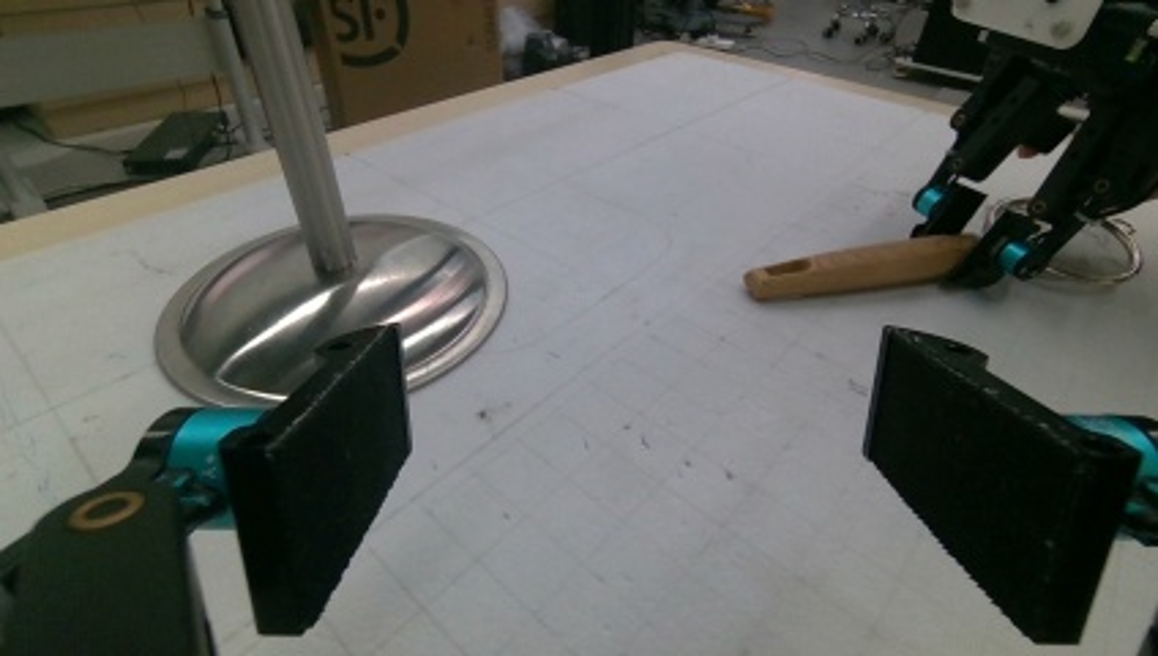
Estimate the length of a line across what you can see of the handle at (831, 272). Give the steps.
True size: about 11.4 cm
Endpoints: (747, 285), (969, 252)
Size in the image = sqrt((969 - 747)^2 + (285 - 252)^2) = 224 px
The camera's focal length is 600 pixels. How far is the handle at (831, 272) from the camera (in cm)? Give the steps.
Distance = focal length * true size / size in the image = 600 * 11.4 / 224 = 30.5 cm
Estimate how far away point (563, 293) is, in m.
0.29
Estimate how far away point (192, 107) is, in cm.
199.2
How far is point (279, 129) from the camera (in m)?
0.22
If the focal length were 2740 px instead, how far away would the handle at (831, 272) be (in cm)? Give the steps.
Distance = focal length * true size / size in the image = 2740 * 11.4 / 224 = 139.4 cm
